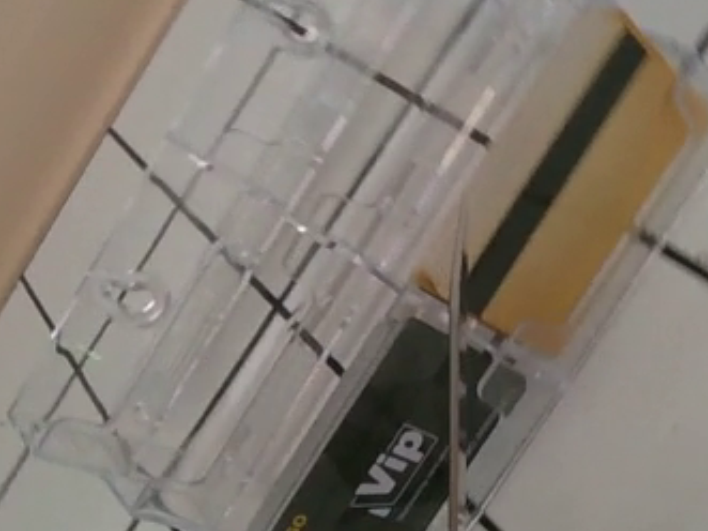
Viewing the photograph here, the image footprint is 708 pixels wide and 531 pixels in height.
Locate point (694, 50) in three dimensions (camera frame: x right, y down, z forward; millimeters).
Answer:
(107, -68, 265)

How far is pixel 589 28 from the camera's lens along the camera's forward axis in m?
0.22

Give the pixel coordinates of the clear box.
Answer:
[276,247]

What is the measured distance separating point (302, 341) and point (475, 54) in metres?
0.13

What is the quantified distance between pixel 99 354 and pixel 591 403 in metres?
0.27

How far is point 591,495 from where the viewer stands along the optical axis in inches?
9.26

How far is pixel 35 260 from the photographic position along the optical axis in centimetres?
50.5

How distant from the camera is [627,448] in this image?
23.3 cm

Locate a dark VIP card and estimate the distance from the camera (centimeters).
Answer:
(362, 491), 24.5 centimeters

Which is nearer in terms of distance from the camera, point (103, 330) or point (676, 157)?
point (676, 157)

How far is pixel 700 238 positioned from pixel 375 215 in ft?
0.43

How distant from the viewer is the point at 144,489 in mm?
367

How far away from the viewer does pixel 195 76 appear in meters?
0.46

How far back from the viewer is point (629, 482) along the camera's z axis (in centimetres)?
22.9

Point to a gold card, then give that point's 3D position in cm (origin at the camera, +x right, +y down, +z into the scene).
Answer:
(585, 191), at (6.5, -2.1, 23.5)

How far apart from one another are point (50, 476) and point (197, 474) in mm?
113

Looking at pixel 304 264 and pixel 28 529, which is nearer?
pixel 304 264

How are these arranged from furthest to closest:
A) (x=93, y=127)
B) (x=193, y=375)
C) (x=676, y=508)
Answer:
(x=93, y=127) → (x=193, y=375) → (x=676, y=508)

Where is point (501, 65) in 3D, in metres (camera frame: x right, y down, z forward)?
(0.054, -0.073, 0.314)

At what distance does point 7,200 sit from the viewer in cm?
52.4
